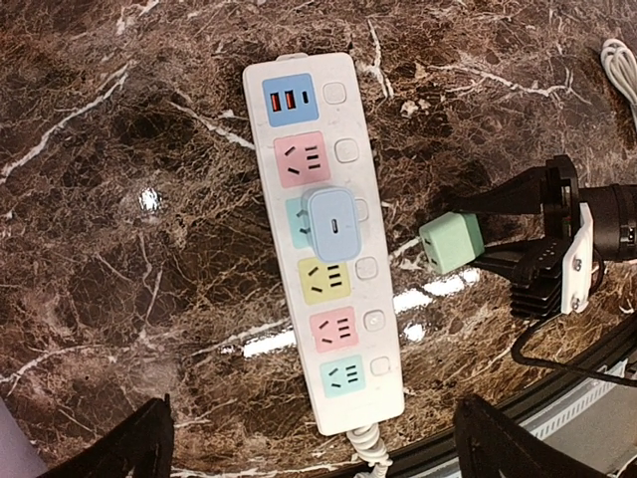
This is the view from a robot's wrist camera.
Operator: Suppose the photo is turned upside down. Does the long power strip end up nearer the top than the green plug at x=452, y=238?
Robot: no
Operator: From which side should air be blown at the green plug at x=452, y=238 to move it toward the photo's middle, left or right?
Robot: right
Operator: If one arm comes in from the left edge of the photo and another from the right, which arm is nearer to the green plug at x=452, y=238, right or left?
Robot: right
